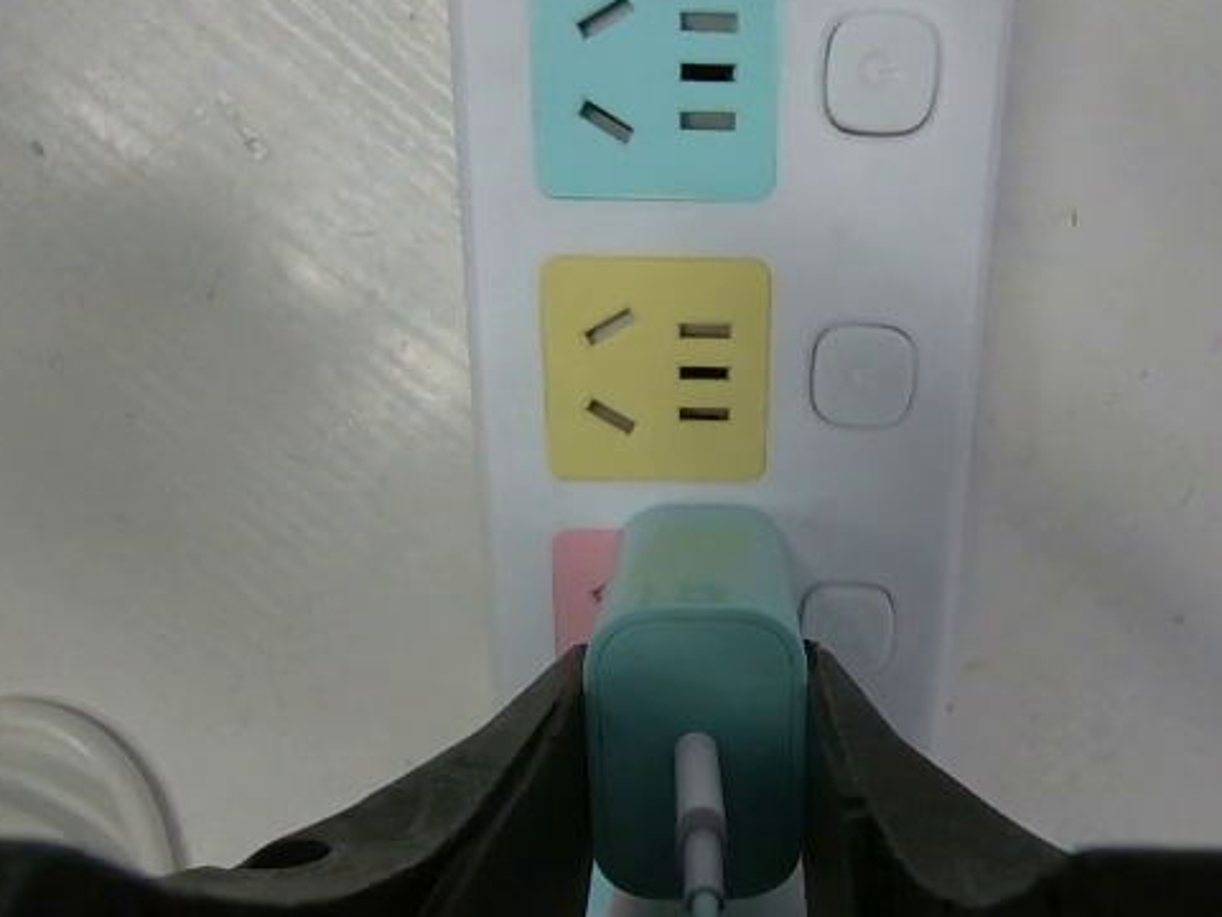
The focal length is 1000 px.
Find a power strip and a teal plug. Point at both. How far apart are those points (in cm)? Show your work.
Power strip: pixel (729, 143), depth ≈ 13.7 cm
Teal plug: pixel (696, 648), depth ≈ 12.3 cm
Gap in the image plane ≈ 6.8 cm
Depth gap = 13.7 − 12.3 = 1.4 cm
Total distance = √(gap in the image plane² + depth gap²) = √(6.8² + 1.4²) = 6.9 cm
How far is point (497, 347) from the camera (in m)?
0.147
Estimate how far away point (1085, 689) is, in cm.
20.1
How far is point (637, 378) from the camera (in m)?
0.148
